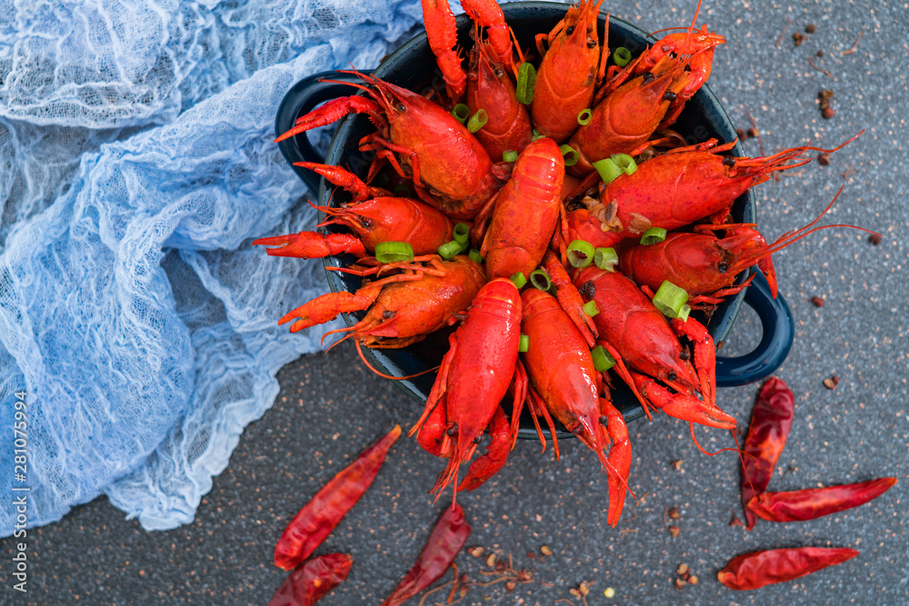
What's the end-to-end length of the crayfish leg at (616,460)? Roughly is fine. -> About 0.05 m.
Tell me how far it is between the crayfish leg at (616,460) and the crayfish antenna at (383,373). Roughly is fine. -> About 0.09 m.
How far does the crayfish antenna at (383,373) lie from the point of view of this shot? Roughly is fine. -> About 0.24 m.
